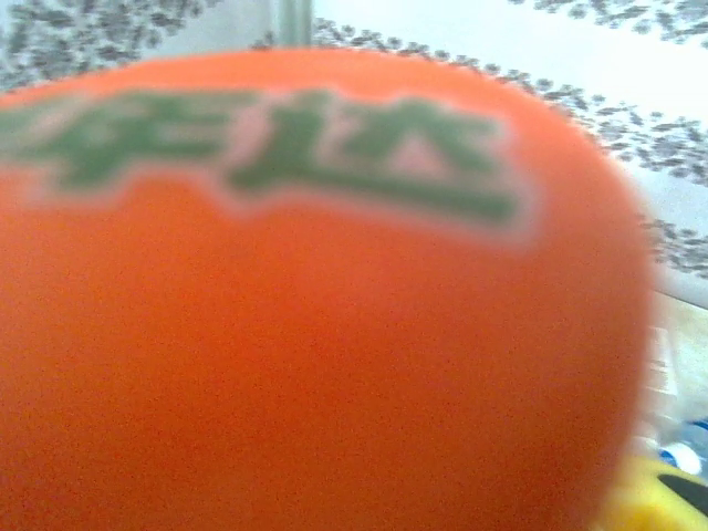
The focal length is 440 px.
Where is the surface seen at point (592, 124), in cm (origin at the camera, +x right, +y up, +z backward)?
(28.2, 16.6, -49.5)

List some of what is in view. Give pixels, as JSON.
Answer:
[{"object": "bottle", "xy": [321, 332]}]

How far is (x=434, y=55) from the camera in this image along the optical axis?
51.1 cm

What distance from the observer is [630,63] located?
435 mm

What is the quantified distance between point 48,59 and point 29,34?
17 mm

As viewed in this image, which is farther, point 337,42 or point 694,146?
point 337,42

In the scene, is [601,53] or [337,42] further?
[337,42]

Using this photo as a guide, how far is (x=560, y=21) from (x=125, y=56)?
408 mm

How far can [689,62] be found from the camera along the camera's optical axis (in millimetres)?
415

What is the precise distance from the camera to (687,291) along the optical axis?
60.8 centimetres

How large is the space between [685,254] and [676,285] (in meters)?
0.061

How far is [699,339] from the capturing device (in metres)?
0.572

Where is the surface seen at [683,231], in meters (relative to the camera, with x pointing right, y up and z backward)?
(0.427, 0.047, -0.546)

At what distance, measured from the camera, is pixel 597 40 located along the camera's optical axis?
43.1 centimetres

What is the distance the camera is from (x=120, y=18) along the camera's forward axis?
32.3cm

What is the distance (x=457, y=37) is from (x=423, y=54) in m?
0.045

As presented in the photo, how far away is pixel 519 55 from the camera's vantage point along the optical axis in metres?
0.472

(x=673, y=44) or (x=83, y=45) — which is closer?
(x=83, y=45)
